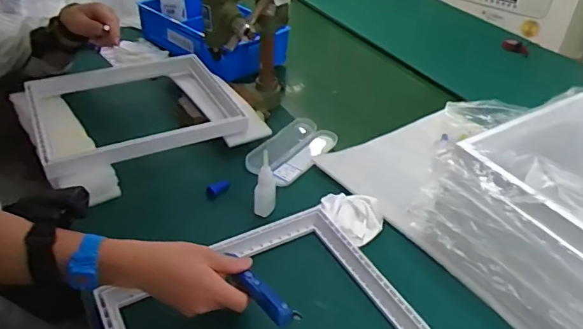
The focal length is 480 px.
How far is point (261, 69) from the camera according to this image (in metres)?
0.92

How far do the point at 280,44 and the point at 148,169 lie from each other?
0.45 meters

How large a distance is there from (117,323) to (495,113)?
30.78 inches

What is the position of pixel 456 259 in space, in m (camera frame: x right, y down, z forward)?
(0.209, 0.120, 0.606)

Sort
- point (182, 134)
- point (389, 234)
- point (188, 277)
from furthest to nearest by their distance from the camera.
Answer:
point (182, 134) > point (389, 234) > point (188, 277)

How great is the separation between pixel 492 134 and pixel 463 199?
0.11 meters

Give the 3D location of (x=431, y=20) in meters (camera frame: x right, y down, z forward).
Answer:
(0.431, -0.440, 1.468)

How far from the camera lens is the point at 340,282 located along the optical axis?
2.054 feet

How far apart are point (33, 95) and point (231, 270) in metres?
0.52

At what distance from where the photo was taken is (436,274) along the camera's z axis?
656mm

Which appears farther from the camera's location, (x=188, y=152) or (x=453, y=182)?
(x=188, y=152)

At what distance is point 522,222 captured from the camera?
0.54 m

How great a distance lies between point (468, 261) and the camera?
588mm

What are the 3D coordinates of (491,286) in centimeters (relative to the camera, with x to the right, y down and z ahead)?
(23.4, 14.3, 56.0)

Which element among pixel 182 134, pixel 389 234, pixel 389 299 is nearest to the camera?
pixel 389 299

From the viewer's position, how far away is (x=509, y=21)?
1639 mm

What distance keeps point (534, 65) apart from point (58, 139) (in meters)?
1.22

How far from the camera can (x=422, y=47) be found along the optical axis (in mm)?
1496

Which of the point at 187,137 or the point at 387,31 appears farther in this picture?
the point at 387,31

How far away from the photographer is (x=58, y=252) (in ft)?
1.60

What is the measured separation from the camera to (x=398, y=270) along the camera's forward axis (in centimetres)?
65.1

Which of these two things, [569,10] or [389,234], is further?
[569,10]

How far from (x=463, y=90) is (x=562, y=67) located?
10.68 inches
